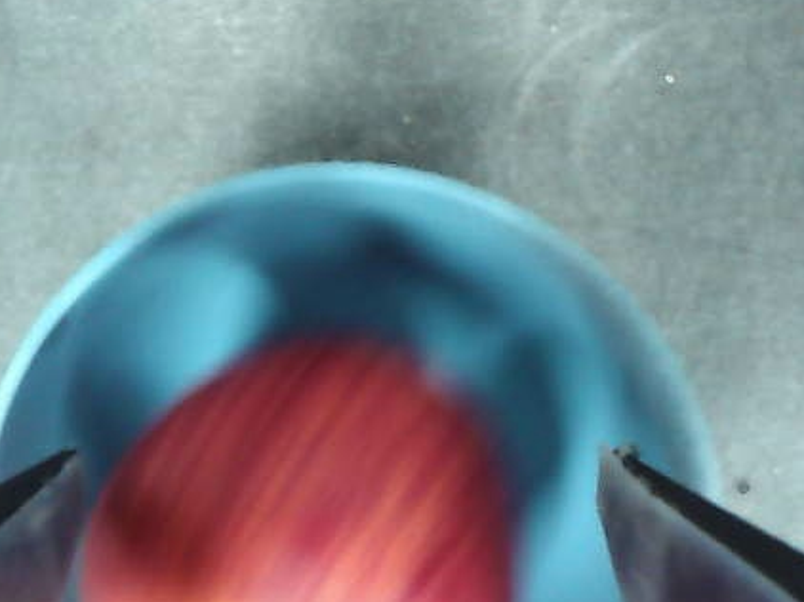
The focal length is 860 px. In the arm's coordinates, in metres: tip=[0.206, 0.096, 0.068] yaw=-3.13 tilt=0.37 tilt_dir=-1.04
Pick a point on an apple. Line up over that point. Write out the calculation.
Apple: pixel (296, 549)
Going straight down, the gripper lands at: (349, 471)
Error right in the picture ≈ -0.007 m
Error up in the picture ≈ -0.012 m
Picture right, in the arm's axes = (cos(yaw), sin(yaw)) = (cos(-3.13), sin(-3.13)) = (-1.000, -0.012)
Picture up, in the arm's axes = (-sin(yaw), cos(yaw)) = (0.012, -1.000)
Move = error right × picture right + error up × picture up = -0.007 × (-1.000, -0.012) + (-0.012) × (0.012, -1.000) = (0.007, 0.012) m
New position = tip + move = (0.206, 0.096) + (0.007, 0.012) = (0.213, 0.108) m
Length of the move = √(0.007² + 0.012²) = 0.014 m
Lined up before moving (within 0.02 m)? 0.014 < 0.02, so yes
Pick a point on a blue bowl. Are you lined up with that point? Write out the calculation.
Blue bowl: pixel (593, 364)
Going straight down, the gripper lands at: (349, 471)
Error right in the picture ≈ 0.040 m
Error up in the picture ≈ 0.014 m
Picture right, in the arm's axes = (cos(yaw), sin(yaw)) = (cos(-3.13), sin(-3.13)) = (-1.000, -0.012)
Picture up, in the arm's axes = (-sin(yaw), cos(yaw)) = (0.012, -1.000)
Move = error right × picture right + error up × picture up = 0.040 × (-1.000, -0.012) + 0.014 × (0.012, -1.000) = (-0.040, -0.014) m
New position = tip + move = (0.206, 0.096) + (-0.040, -0.014) = (0.166, 0.082) m
Length of the move = √((-0.040)² + (-0.014)²) = 0.042 m
Lined up (within 0.02 m)? 0.042 ≥ 0.02, so no
